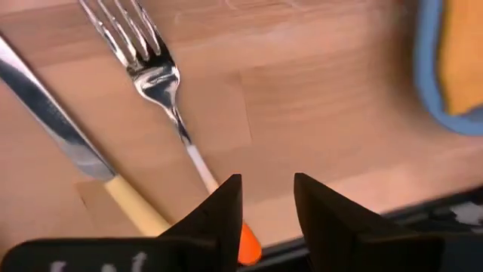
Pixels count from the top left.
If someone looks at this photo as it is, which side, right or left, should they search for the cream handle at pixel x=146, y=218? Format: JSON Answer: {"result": "left"}
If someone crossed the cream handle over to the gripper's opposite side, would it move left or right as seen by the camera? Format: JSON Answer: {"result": "right"}
